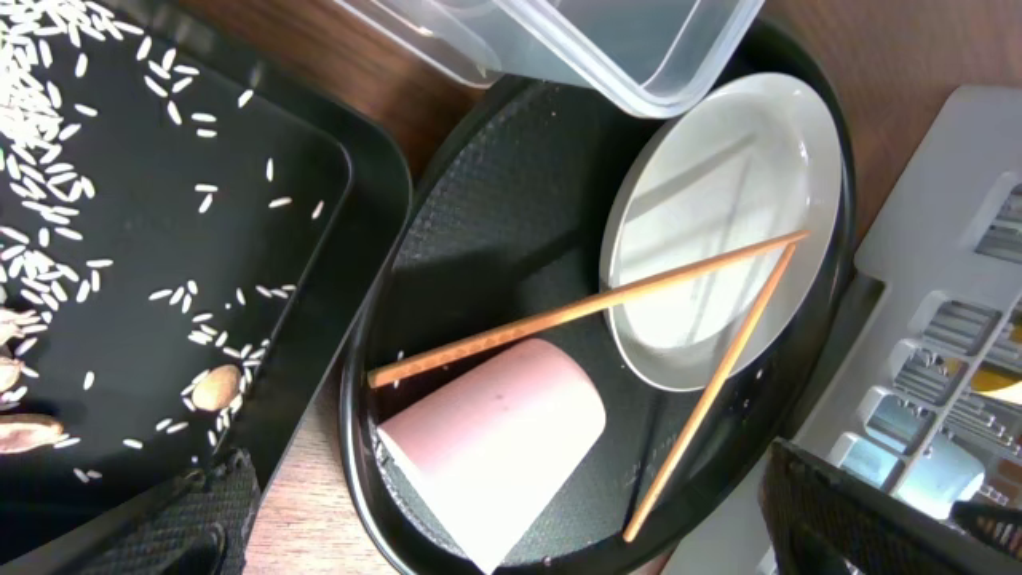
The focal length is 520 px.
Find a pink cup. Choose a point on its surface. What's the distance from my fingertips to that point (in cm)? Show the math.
Where the fingertips would meet: pixel (507, 473), depth ≈ 9.5 cm
Pink cup: pixel (487, 444), depth ≈ 20.4 cm
Ahead = object depth - fingertip depth = 20.4 - 9.5 = 10.9 cm
Right of the fingertips ≈ -0.9 cm
Down from the fingertips ≈ 2.7 cm
Straight-line distance = sqrt(ahead^2 + right^2 + down^2) = sqrt(10.9^2 + (-0.9)^2 + 2.7^2) = 11.3 cm
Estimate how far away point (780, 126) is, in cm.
29.9
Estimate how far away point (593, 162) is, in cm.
25.3
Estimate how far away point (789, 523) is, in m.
0.086
